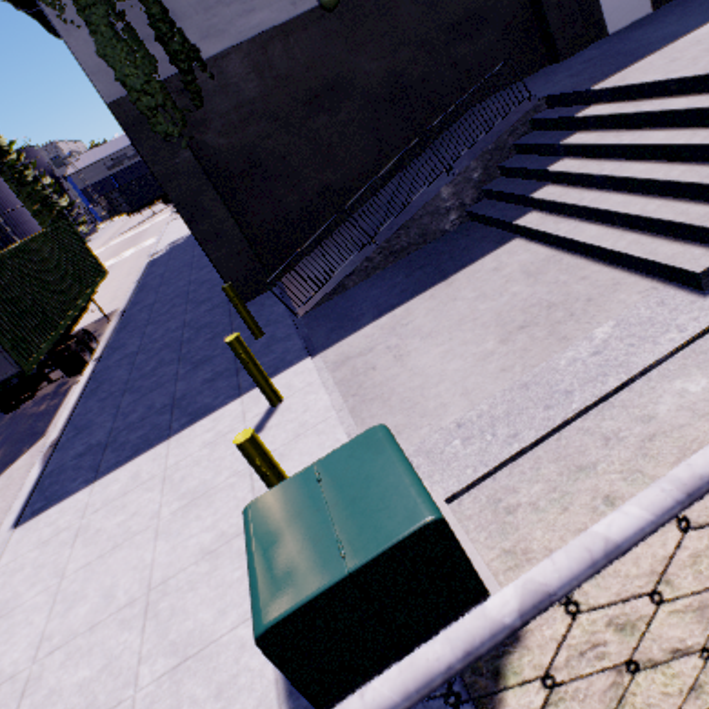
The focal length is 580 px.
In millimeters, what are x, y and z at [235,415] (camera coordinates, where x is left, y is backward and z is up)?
(1732, -9168, -909)

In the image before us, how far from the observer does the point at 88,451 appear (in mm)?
10961

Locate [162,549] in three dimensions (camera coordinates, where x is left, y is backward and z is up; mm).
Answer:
(2098, -6992, -2190)

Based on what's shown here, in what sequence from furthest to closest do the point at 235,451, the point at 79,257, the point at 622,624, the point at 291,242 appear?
the point at 79,257 → the point at 291,242 → the point at 235,451 → the point at 622,624

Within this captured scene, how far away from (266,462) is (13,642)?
376cm

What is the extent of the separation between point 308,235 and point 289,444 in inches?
327

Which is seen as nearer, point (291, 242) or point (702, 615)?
point (702, 615)

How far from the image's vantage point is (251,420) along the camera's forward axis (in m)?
8.71

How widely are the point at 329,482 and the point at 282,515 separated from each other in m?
0.40

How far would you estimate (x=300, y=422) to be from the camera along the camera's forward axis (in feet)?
26.0

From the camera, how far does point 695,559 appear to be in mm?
3685

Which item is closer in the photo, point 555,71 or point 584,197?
point 584,197

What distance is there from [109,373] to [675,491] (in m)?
15.6

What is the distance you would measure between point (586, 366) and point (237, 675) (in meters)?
4.24

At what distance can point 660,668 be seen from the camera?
328 cm

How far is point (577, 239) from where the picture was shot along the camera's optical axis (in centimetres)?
796

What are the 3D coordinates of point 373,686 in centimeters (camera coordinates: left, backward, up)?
(-2, -57, -32)

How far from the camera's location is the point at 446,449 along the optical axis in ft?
19.4

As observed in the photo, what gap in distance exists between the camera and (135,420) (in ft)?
36.6

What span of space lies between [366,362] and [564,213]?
3.99 meters

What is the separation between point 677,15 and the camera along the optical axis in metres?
12.2

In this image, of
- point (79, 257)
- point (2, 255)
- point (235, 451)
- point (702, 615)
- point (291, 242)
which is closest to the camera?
point (702, 615)
